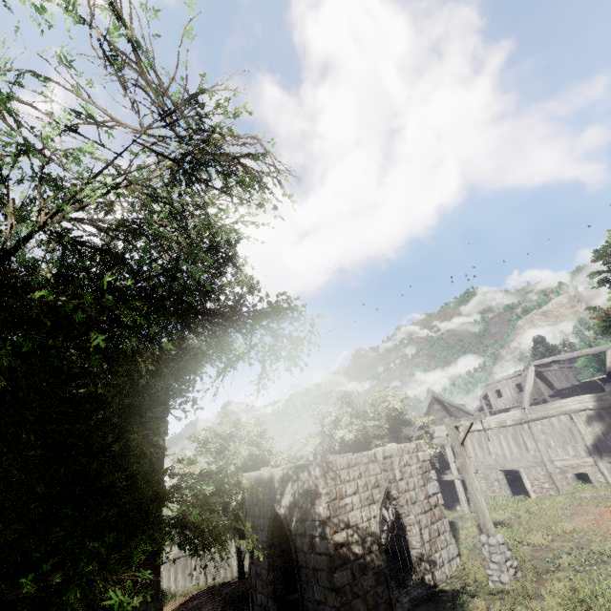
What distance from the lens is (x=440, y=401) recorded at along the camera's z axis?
99.9 ft

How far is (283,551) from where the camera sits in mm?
13508

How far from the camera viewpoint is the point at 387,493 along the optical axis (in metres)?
11.4

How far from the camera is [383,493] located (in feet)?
36.4

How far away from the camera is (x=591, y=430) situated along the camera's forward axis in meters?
16.9

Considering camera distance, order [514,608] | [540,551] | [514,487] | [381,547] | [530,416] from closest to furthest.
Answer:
[514,608]
[381,547]
[540,551]
[530,416]
[514,487]

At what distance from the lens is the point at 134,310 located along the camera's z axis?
4309 mm

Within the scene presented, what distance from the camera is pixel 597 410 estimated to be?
1689 centimetres

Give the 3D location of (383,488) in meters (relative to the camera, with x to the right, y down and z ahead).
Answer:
(2.87, 6.75, 11.27)

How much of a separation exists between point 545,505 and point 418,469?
588 cm

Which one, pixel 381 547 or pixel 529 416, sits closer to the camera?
pixel 381 547

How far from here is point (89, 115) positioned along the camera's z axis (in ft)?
7.92

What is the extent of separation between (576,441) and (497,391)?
69.1 ft

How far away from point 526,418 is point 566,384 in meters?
17.9

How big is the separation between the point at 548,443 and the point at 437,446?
6328 millimetres

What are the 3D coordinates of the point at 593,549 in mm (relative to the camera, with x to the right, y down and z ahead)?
(9223, 7816, 9789)

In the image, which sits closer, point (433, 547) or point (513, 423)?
point (433, 547)

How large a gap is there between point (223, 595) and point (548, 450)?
64.7 feet

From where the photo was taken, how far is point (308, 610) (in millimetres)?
9617

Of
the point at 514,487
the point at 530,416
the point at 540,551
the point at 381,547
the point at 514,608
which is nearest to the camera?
the point at 514,608

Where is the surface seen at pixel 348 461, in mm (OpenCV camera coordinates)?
(1561, 5608, 10977)

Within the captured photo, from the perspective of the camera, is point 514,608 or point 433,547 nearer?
point 514,608

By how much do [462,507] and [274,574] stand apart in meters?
14.3
